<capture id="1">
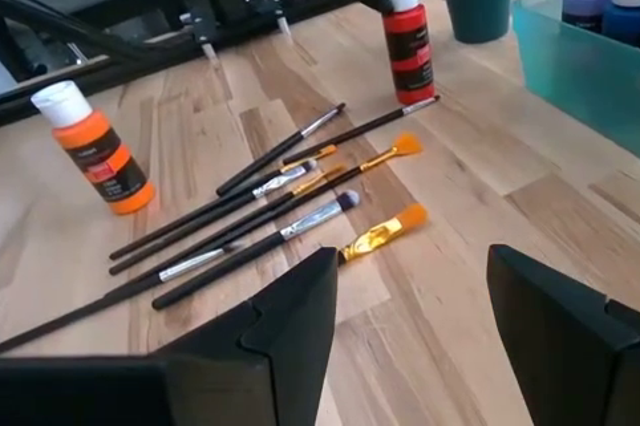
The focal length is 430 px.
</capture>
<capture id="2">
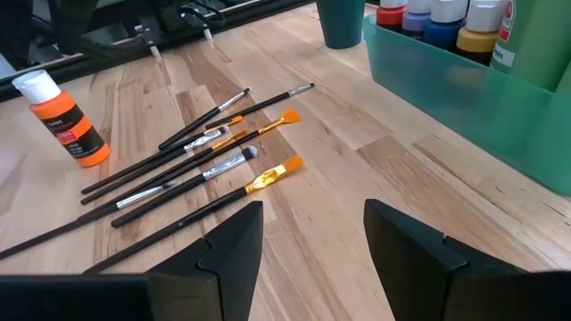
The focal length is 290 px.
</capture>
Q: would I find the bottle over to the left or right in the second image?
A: left
